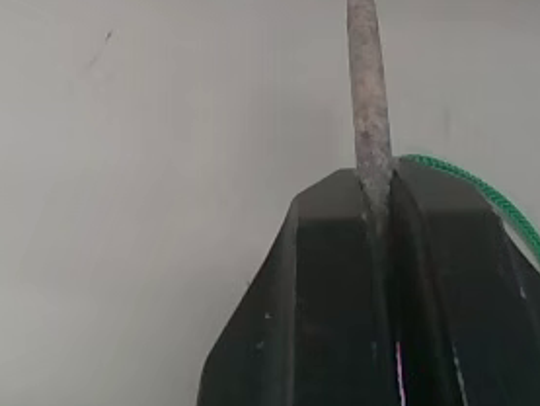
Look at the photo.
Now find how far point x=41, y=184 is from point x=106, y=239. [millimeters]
around 16 mm
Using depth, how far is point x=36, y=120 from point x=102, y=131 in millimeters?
around 12 mm
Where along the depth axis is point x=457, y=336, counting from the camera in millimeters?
around 64 mm
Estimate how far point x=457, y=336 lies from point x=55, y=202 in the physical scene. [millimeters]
around 89 mm
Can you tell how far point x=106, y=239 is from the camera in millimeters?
around 133 mm
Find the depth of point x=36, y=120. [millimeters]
around 142 mm
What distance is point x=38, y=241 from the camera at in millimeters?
around 132 mm
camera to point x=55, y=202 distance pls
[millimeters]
around 135 mm
